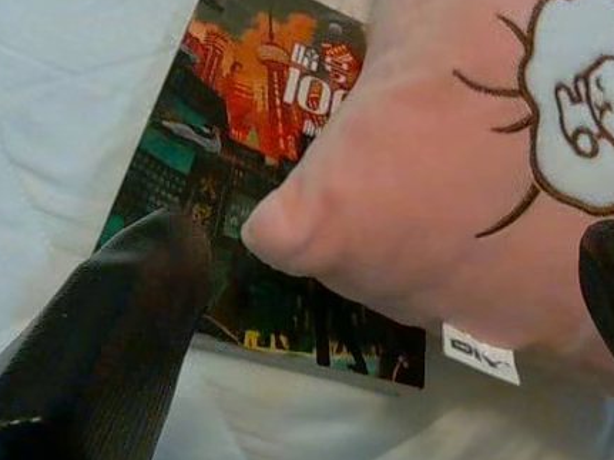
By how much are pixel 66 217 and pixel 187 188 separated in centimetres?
5.0

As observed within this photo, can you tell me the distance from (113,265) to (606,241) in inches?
3.02

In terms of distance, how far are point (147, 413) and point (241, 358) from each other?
17.8 centimetres

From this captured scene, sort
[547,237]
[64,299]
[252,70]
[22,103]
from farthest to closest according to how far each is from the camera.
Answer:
[252,70] → [22,103] → [547,237] → [64,299]

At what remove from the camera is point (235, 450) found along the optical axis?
0.254m

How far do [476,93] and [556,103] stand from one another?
2.9 cm

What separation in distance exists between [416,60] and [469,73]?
20 mm

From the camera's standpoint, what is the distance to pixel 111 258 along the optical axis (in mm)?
80

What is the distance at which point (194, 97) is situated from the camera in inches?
11.18

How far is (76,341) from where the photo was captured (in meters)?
0.065

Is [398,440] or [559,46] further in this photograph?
[398,440]

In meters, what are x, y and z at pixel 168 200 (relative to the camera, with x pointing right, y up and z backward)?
(-0.060, 0.013, -0.257)

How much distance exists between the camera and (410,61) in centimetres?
20.4

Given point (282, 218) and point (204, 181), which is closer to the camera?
point (282, 218)

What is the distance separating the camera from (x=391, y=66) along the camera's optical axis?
0.686 feet

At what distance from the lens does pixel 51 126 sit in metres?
0.258

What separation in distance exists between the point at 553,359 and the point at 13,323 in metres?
0.205

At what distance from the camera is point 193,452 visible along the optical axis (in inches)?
9.80

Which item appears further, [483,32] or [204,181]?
[204,181]

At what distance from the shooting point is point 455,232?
18.9 centimetres

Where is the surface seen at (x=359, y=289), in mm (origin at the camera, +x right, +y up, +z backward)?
(19, -21, -203)

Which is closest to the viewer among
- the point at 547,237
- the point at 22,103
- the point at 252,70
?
the point at 547,237

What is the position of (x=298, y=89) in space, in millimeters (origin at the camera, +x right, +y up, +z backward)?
(-4, 77, -310)
